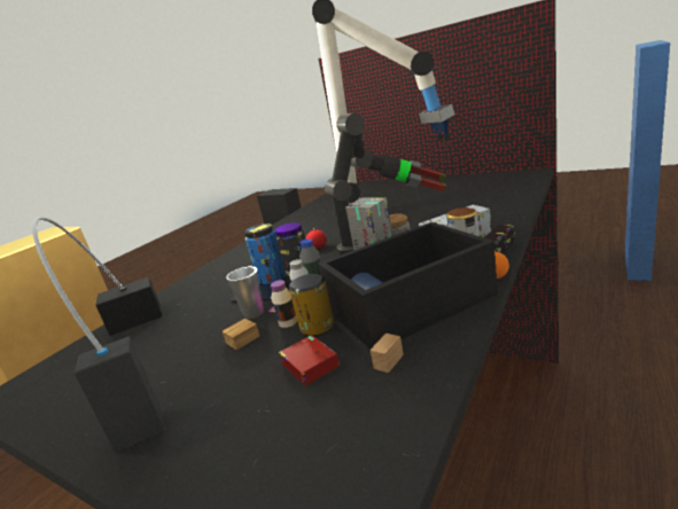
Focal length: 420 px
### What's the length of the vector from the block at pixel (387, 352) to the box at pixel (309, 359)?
Somewhere around 14.1 cm.

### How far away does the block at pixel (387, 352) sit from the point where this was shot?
Approximately 71.0 cm.

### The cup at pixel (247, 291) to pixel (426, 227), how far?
approx 43.8 cm

